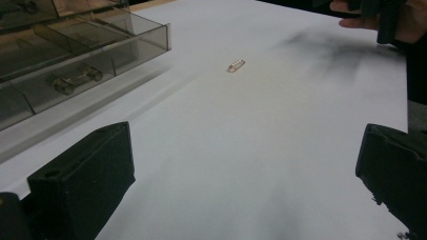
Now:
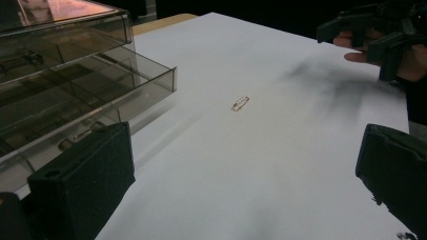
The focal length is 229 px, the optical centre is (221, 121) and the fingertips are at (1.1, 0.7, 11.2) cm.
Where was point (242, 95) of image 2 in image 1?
[238, 58]
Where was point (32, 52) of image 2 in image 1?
out of view
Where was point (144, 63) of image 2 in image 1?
[138, 22]
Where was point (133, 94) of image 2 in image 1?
[125, 45]
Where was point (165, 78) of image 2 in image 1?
[159, 34]
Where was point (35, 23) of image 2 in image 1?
out of view
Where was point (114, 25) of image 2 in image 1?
out of view
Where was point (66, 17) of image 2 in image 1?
out of view
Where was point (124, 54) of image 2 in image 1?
[119, 15]
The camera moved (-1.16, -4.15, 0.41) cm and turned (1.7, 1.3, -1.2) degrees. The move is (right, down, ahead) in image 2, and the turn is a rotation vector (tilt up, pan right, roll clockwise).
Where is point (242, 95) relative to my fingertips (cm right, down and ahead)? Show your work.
Same point in image 1: (238, 58)
Lens distortion: small
With the camera's turn undone = (238, 58) rotated by (-1.7, -1.3, 1.2) degrees = (234, 66)
Shift in y = 66 - 95 = -29 px
Pixels from centre = 66 - 121 = -55 px
Depth = (focal length · move down - pixels from centre · move ahead) / shift = (229 · (-4.15) - (-55) · 0.41) / (-29) = (-950.35 - (-22.55)) / (-29) = -927.8 / (-29) = 32.0 cm
Right of the camera = (x - centre x) · depth / focal length = (242 - 221) · 32.0 / 229 = 2.9 cm
Down from the camera = (y - centre y) · depth / focal length = (95 - 121) · 32.0 / 229 = -3.6 cm
From the fingertips = (right, down, depth) - fingertips = (2.9, -3.6, 32.0) - (1.1, 0.7, 11.2) = (1.8, -4.3, 20.8) cm
If I closed now, would that point be between the fingertips? no
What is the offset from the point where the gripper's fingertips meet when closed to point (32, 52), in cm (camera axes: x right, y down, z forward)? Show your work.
Same point in image 1: out of view, so can't triangulate
Depth by eye ≈ 18.0 cm
Right of the camera ≈ -15.1 cm
Down from the camera ≈ -5.6 cm
From the fingertips = (right, down, depth) - fingertips = (-15.1, -5.6, 18.0) - (1.1, 0.7, 11.2) = (-16.2, -6.3, 6.8) cm
If I closed now, would that point be between the fingertips? no
